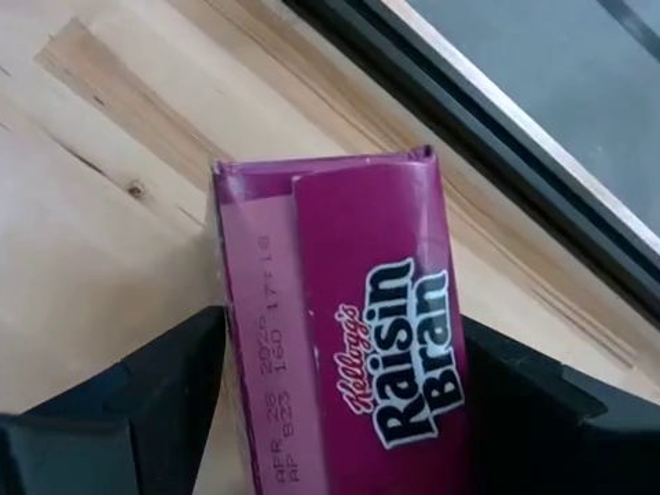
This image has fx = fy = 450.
### If I drew a straight line from point 571,404 to point 502,252, how long would it be, in centimetres? Reply in plain English.
In the real scene, point 571,404 and point 502,252 are separated by 18.3 cm, point to point.

### Which of point 623,378 or point 571,404 is the shorter distance from the camera? Reply in plain English.
Between point 623,378 and point 571,404, the one more in the foreground is point 571,404.

### What's the additional depth of point 534,271 compared with point 244,80, in centimetres? Reply in plain English.
The additional distance from the camera to point 534,271, beyond point 244,80, is 4.1 cm.

### Point 191,282 or point 502,252, which one's closer? Reply in plain English.
The nearer to the camera, of point 502,252 and point 191,282, is point 191,282.

### Find the real distance, not the image one, between point 235,92 and point 244,80. I need it in centimetres. Reply in plain English.
The actual distance between point 235,92 and point 244,80 is close to 0.7 cm.

